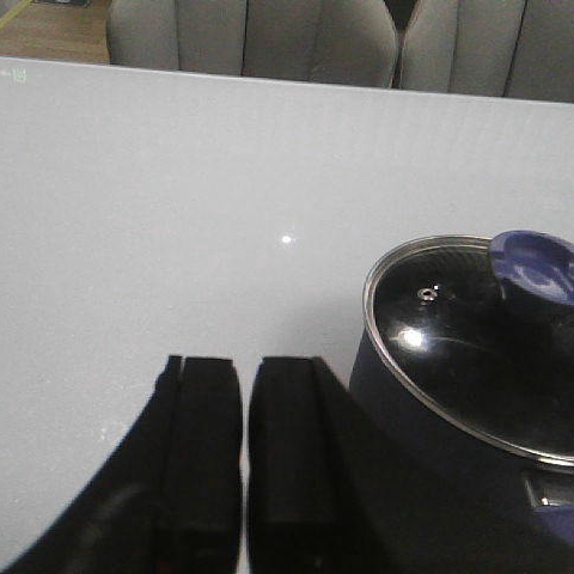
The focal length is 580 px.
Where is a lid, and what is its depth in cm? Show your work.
Pixel: (513, 353)
Edge pixels: (496, 238), (496, 445)
Size in pixels = 445 - 238 = 207 px
True size: about 10.8 cm
Depth = focal length * true size / size in pixels = 580 * 10.8 / 207 = 30.3 cm
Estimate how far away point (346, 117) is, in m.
0.751
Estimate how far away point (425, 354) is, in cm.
31.3
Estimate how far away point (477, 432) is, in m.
0.278
